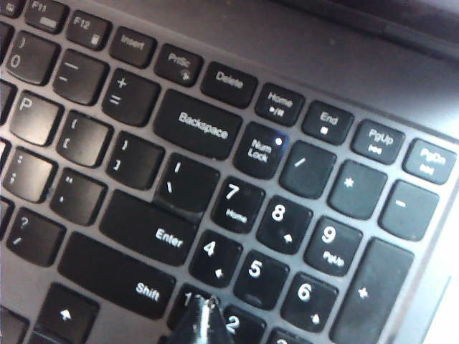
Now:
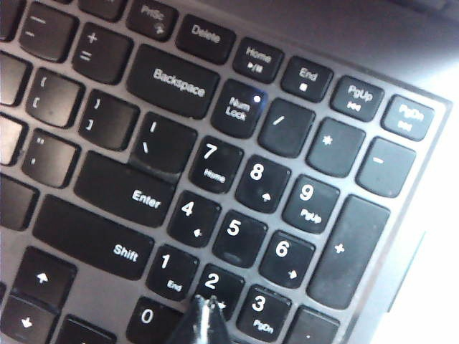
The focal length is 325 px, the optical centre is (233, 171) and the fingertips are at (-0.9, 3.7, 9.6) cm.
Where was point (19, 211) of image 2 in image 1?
[45, 248]
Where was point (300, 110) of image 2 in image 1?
[321, 153]
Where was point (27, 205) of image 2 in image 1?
[53, 241]
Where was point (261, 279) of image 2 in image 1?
[283, 322]
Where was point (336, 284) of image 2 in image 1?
[360, 330]
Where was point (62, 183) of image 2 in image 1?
[88, 221]
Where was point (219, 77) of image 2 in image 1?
[242, 120]
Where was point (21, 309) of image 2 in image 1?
out of view
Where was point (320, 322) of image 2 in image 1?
out of view
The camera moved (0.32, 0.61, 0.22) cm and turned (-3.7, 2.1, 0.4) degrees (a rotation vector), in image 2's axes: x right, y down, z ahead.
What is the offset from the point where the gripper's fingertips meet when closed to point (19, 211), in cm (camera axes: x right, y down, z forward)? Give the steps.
In image 1: (45, 248)
Lens distortion: small
Without the rotation = (45, 248) rotated by (3.7, -2.1, -0.4) degrees = (32, 229)
Parallax in y = 229 − 211 = 18 px
Pixels from centre = 229 − 171 = 58 px
Depth = (focal length × move down − pixels from centre × move ahead) / parallax = (325 × 0.61 − 58 × 0.22) / 18 = (198.25 − 12.76) / 18 = 185.49 / 18 = 10.3 cm
Right of the camera = (x − centre x) × depth / focal length = (19 − 233) × 10.3 / 325 = -6.8 cm
Down from the camera = (y − centre y) × depth / focal length = (211 − 171) × 10.3 / 325 = 1.3 cm
From the fingertips = (right, down, depth) − fingertips = (-6.8, 1.3, 10.3) − (-0.9, 3.7, 9.6) = (-5.9, -2.4, 0.7) cm
Between the fingers? no
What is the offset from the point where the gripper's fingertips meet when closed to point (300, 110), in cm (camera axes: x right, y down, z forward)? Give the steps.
In image 1: (321, 153)
Lens distortion: small
Without the rotation = (321, 153) rotated by (3.7, -2.1, -0.4) degrees = (309, 132)
Parallax in y = 132 − 110 = 22 px
Pixels from centre = 132 − 171 = -39 px
Depth = (focal length × move down − pixels from centre × move ahead) / parallax = (325 × 0.61 − (-39) × 0.22) / 22 = (198.25 − (-8.58)) / 22 = 206.83 / 22 = 9.4 cm
Right of the camera = (x − centre x) × depth / focal length = (300 − 233) × 9.4 / 325 = 1.9 cm
Down from the camera = (y − centre y) × depth / focal length = (110 − 171) × 9.4 / 325 = -1.8 cm
From the fingertips = (right, down, depth) − fingertips = (1.9, -1.8, 9.4) − (-0.9, 3.7, 9.6) = (2.8, -5.5, -0.2) cm
Between the fingers? no
